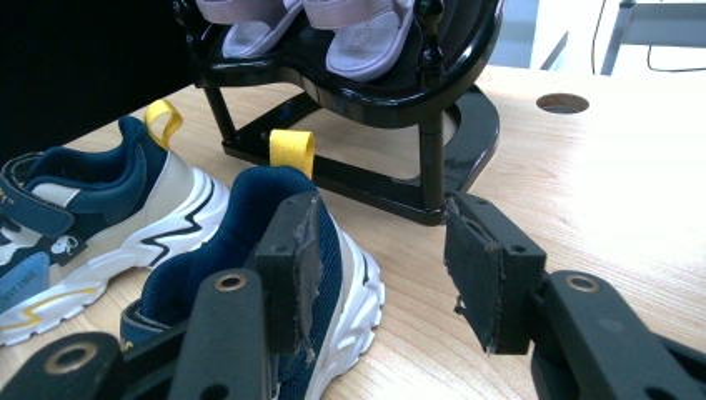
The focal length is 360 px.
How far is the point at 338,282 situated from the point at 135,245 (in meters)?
0.179

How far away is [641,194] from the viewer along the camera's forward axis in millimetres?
266

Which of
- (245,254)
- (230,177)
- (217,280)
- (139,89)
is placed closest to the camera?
(217,280)

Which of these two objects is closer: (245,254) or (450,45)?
(245,254)

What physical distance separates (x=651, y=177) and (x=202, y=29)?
1.339 feet

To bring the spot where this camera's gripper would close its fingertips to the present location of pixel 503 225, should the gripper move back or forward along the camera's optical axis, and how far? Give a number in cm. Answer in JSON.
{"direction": "back", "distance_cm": 3.1}

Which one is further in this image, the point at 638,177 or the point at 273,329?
the point at 638,177

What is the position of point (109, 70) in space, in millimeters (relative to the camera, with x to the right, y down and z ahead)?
(-375, -198, 554)

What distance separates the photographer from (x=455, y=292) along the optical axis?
227 mm

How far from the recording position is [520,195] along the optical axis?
28.5 centimetres

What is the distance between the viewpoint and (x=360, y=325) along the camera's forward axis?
195mm

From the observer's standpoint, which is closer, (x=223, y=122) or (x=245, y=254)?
(x=245, y=254)

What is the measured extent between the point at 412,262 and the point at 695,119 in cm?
30.2

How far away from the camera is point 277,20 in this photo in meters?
0.298

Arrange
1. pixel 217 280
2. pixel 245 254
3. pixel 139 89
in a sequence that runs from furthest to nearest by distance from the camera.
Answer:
1. pixel 139 89
2. pixel 245 254
3. pixel 217 280

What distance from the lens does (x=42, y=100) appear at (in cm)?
50.6

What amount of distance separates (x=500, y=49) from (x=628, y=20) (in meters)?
0.454

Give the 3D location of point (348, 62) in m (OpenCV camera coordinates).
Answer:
(-0.002, -0.091, 0.240)

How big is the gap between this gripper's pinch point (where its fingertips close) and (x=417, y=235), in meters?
0.163

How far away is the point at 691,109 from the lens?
1.110 feet

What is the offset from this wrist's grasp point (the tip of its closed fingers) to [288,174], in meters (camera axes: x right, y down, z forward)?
(-0.038, -0.018, 0.058)

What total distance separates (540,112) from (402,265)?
0.806 ft

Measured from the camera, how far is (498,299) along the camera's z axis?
0.073 meters

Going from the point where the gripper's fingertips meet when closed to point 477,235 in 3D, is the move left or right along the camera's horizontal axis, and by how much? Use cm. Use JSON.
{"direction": "right", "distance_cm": 2.0}

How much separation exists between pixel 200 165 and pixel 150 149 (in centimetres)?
14.5

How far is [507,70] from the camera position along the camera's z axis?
1.523 ft

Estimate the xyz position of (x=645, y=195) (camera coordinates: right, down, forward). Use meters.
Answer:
(0.216, -0.002, 0.264)
